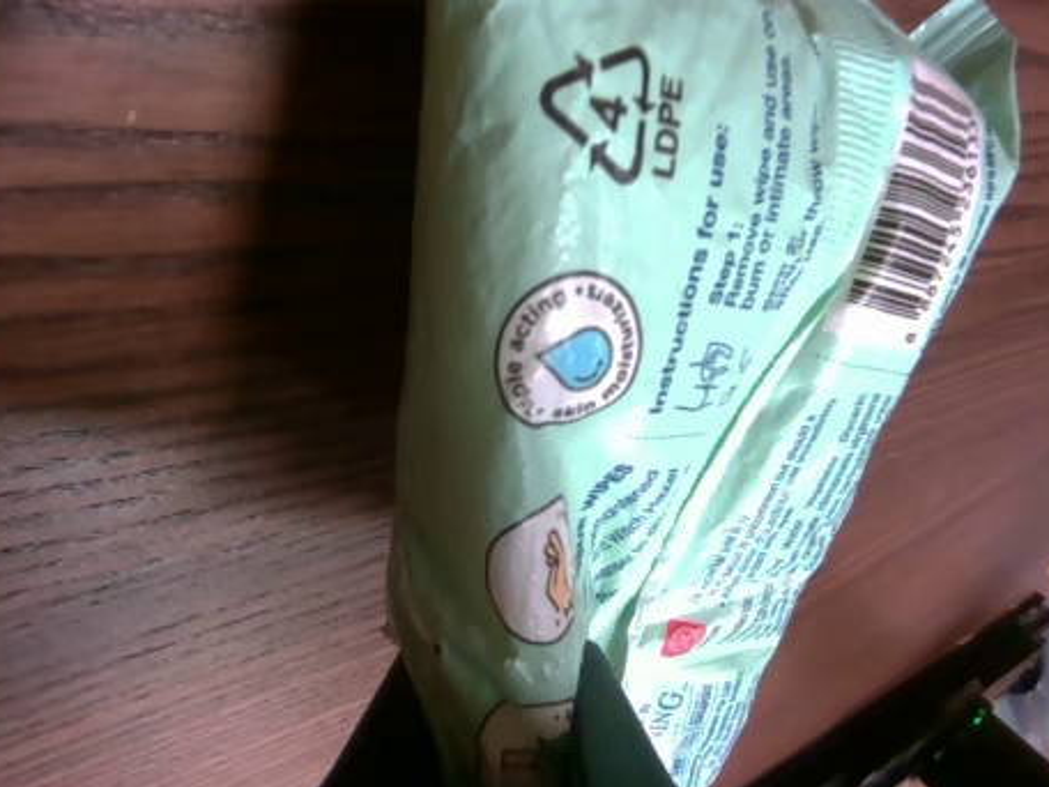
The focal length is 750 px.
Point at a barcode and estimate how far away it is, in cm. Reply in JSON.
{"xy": [916, 238], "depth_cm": 7.5}
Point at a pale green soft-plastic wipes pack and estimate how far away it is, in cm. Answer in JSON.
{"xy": [718, 169], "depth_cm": 5.8}
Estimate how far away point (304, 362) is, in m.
0.092
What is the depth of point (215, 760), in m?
0.131
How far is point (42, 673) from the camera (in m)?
0.099
